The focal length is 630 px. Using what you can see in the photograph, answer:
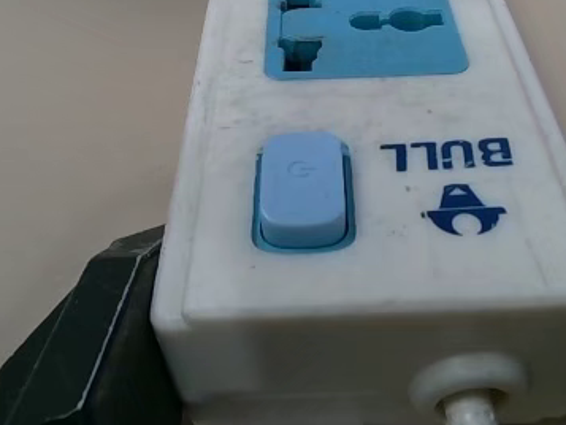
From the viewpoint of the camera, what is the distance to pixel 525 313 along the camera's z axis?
0.07 m

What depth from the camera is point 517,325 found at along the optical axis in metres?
0.07

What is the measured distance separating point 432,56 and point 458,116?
0.052 ft

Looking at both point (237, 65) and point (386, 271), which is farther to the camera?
point (237, 65)

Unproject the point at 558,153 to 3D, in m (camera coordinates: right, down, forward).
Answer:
(0.037, -0.008, 0.082)

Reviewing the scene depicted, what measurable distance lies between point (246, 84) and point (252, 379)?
45 mm

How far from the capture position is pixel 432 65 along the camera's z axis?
0.317ft

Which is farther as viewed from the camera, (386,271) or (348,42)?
(348,42)

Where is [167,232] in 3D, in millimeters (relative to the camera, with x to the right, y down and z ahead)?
(-14, 2, 78)

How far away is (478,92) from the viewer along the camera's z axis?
0.09 m

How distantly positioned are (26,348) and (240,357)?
23mm

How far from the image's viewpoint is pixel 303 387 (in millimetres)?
78

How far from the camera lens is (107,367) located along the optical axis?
0.06 meters

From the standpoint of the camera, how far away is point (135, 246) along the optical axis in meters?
0.09

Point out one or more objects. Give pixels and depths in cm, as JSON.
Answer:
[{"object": "blue switch", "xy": [298, 191], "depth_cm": 7.5}]

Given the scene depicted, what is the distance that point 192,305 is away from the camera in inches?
2.74

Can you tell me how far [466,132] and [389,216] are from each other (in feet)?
0.06
